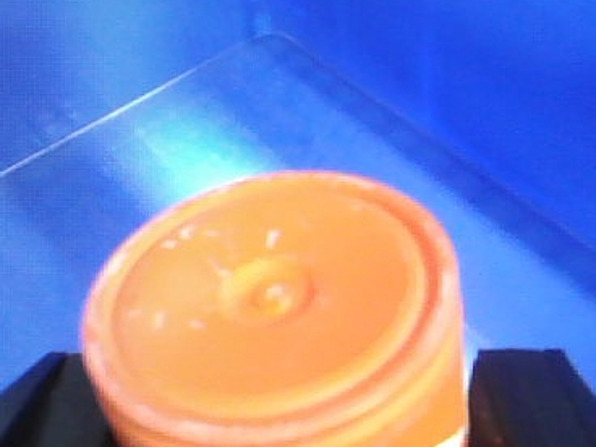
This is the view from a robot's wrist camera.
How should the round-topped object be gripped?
Evenly, by its opposite sides.
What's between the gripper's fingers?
An orange, round-topped cylindrical object is between the fingers.
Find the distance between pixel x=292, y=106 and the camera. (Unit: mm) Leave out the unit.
411
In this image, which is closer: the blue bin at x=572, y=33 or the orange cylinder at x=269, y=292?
orange cylinder
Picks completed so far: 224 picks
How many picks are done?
So far, 224 picks have been completed.
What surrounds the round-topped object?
It is in what looks like a blue bin.
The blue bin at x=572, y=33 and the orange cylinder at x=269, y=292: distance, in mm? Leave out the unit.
215
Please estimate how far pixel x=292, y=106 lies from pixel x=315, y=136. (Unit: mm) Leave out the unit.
27
